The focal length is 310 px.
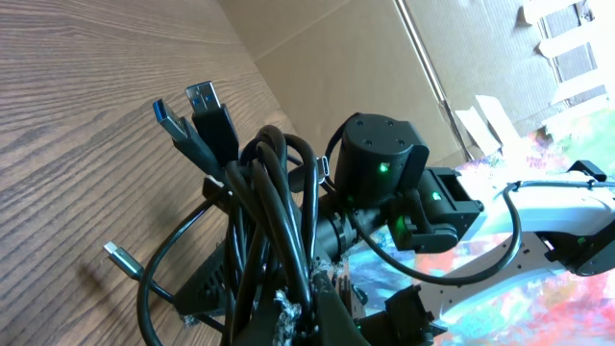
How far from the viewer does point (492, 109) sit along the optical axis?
941mm

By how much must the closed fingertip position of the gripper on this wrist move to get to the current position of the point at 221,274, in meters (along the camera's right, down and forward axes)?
(-0.062, 0.039, 0.130)

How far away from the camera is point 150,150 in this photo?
13.13 inches

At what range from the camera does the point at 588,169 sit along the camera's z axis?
0.38m

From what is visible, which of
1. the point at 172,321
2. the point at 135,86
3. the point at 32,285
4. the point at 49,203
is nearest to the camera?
the point at 32,285

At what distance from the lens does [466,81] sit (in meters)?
0.92

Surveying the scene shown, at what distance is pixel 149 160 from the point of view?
324mm

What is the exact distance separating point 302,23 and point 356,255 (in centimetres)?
80.2

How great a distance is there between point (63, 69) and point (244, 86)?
478mm

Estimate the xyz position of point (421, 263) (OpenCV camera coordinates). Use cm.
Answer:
(41.5, 33.2, 114.6)

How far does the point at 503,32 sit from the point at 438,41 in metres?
0.18

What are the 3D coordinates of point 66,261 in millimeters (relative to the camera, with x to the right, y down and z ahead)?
(-161, 59, 206)

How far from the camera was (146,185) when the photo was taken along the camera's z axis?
303 mm

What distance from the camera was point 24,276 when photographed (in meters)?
0.18

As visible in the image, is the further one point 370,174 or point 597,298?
point 597,298

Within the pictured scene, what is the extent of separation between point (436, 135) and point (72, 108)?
930mm

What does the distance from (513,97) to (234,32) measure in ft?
2.78

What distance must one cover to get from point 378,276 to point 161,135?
3.389 ft

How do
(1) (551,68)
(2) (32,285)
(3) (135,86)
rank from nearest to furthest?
(2) (32,285) < (3) (135,86) < (1) (551,68)

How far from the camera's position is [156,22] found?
1.589ft

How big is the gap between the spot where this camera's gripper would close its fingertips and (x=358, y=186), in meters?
0.17

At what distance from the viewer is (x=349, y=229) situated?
27.4 cm

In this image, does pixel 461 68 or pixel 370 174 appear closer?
pixel 370 174

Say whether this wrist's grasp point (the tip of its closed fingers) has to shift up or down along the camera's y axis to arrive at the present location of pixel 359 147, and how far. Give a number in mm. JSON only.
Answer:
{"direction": "up", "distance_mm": 54}

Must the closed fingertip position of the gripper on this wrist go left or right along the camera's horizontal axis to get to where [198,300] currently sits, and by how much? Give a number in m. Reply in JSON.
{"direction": "left", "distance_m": 0.074}

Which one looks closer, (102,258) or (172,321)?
(102,258)

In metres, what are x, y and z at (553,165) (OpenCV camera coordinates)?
(0.800, -0.026, 1.011)
